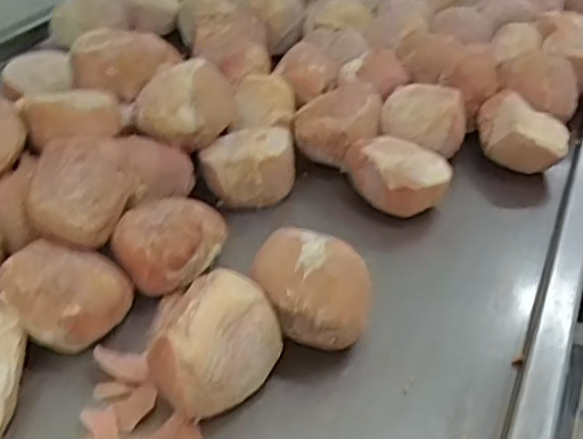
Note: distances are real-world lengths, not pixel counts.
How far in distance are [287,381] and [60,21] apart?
36.46 inches

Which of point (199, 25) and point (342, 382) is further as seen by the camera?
point (199, 25)

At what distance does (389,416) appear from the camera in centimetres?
68.0

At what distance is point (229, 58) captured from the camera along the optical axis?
116.1 cm

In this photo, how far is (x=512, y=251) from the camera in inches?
35.89

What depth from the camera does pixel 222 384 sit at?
642 mm

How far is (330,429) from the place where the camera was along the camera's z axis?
67.8 centimetres

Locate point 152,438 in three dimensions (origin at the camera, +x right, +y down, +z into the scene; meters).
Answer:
(-0.131, 0.206, 0.659)

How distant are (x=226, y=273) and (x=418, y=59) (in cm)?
60.8

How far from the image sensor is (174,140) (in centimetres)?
92.7

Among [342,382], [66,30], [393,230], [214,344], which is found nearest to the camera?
[214,344]

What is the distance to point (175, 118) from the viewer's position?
89.3cm

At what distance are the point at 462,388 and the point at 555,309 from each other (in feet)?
0.426

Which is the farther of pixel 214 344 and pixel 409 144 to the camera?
pixel 409 144

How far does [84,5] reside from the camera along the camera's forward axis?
130.9 centimetres

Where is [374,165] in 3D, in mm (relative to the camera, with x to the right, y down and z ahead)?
(110, -71, 916)

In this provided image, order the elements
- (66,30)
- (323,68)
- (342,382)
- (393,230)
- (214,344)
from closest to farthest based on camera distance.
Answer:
(214,344) < (342,382) < (393,230) < (323,68) < (66,30)

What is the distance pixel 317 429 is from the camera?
0.678 metres

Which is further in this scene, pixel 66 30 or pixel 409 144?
pixel 66 30

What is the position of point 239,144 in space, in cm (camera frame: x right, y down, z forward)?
(-7.2, -10.5, 96.5)

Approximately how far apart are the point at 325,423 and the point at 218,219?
0.276 meters

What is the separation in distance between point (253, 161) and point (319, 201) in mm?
123

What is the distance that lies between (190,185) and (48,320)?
0.312 metres
